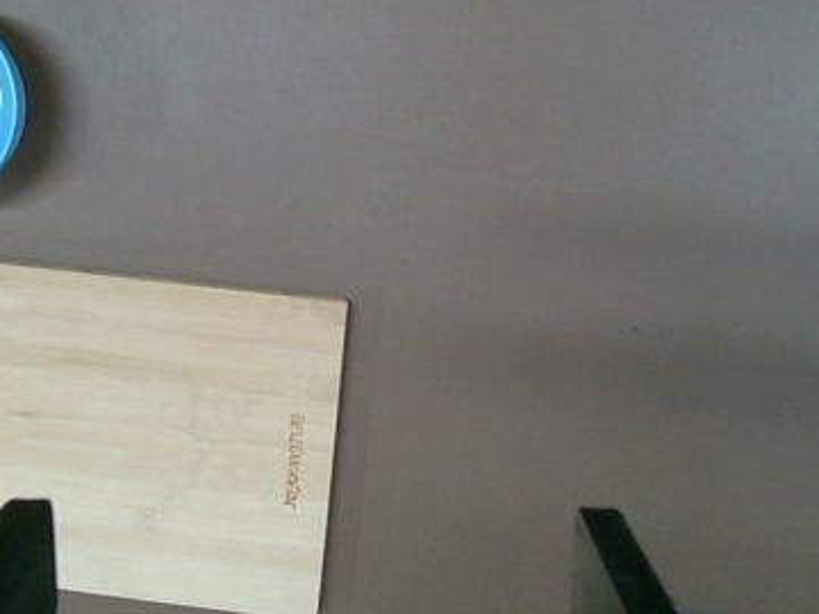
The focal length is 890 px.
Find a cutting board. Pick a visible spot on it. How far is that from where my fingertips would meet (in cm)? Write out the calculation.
Where the fingertips would meet: pixel (315, 556), depth ~ 16.4 cm
Cutting board: pixel (169, 408), depth ~ 62.8 cm
Forward = object depth - fingertip depth = 62.8 - 16.4 = 46.4 cm
Right of the fingertips ~ -13.3 cm
Down from the fingertips ~ 6.9 cm
Straight-line distance = sqrt(forward**2 + right**2 + down**2) = sqrt(46.4**2 + (-13.3)**2 + 6.9**2) = 48.8 cm
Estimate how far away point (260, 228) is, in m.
0.621
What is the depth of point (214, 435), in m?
0.629
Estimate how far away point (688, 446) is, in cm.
62.6
